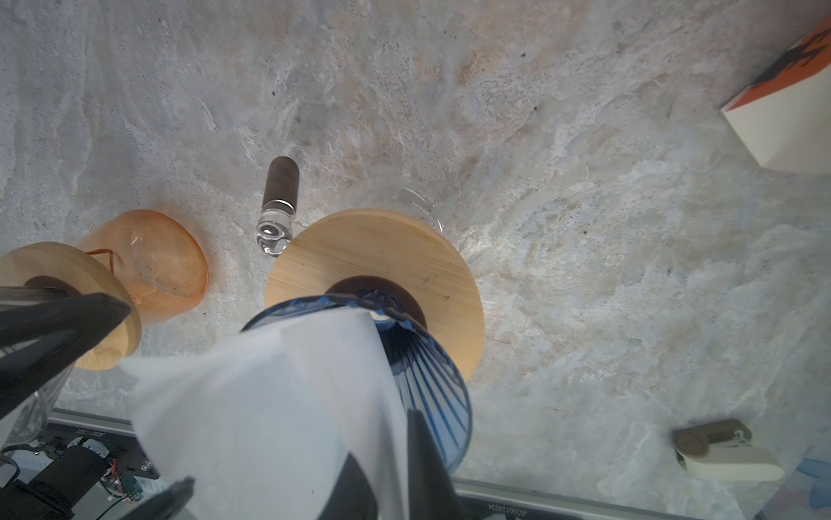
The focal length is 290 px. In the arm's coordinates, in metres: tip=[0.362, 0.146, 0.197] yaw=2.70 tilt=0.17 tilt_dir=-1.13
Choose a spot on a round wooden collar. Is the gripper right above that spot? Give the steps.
Round wooden collar: pixel (359, 242)
Going straight down, the gripper lands at: (405, 318)
Error right in the image ≈ -0.023 m
Error up in the image ≈ 0.038 m
Image right, in the arm's axes = (cos(yaw), sin(yaw)) = (cos(2.70), sin(2.70)) = (-0.904, 0.427)
Image up, in the arm's axes = (-sin(yaw), cos(yaw)) = (-0.427, -0.904)
Move = error right × image right + error up × image up = -0.023 × (-0.904, 0.427) + 0.038 × (-0.427, -0.904) = (0.005, -0.044) m
Goal = tip + move = (0.362, 0.146) + (0.005, -0.044) = (0.367, 0.102) m
Length of the move = √(0.005² + (-0.044)²) = 0.044 m
Lined up (within 0.02 m)? 0.044 ≥ 0.02, so no
